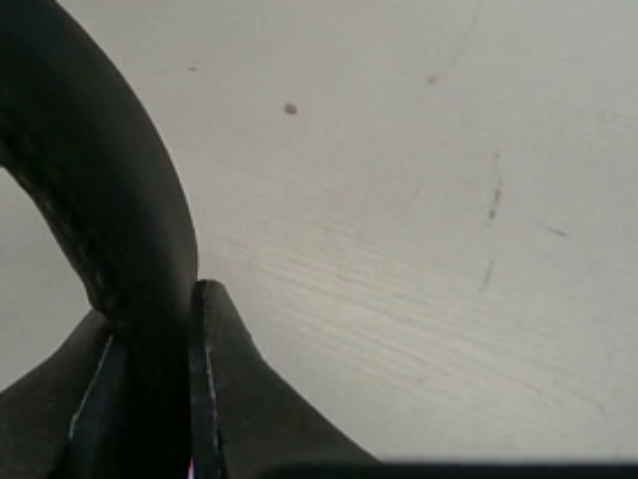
Let me know whether the headband seen at (x=94, y=178) is farther from the camera than 200 mm.
a) Yes b) No
b
Please tell me the depth of point (x=148, y=80) as seen from the camera.
a) 242 mm b) 459 mm c) 869 mm d) 1646 mm
b
i need the depth for point (x=525, y=62)
a) 464 mm b) 219 mm
a
What distance is point (x=289, y=293) from the camera at?
a) 138 mm b) 249 mm c) 448 mm
c
Could you estimate how far point (x=582, y=303) is from the camera?
a) 451 mm b) 980 mm c) 306 mm d) 665 mm
a
